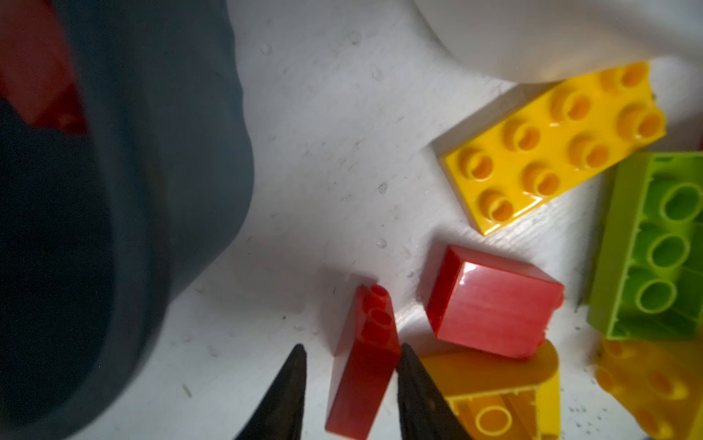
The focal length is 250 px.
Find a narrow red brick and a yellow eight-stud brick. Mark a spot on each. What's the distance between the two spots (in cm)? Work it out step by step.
Narrow red brick: pixel (365, 365), depth ≈ 8.1 cm
Yellow eight-stud brick: pixel (551, 145), depth ≈ 8.2 cm
Gap across the image ≈ 9.2 cm
Depth gap = 8.2 - 8.1 = 0.1 cm
Straight-line distance = sqrt(gap across the image^2 + depth gap^2) = sqrt(9.2^2 + 0.1^2) = 9.2 cm
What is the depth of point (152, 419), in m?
0.132
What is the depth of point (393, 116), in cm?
9.1
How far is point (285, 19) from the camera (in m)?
0.085
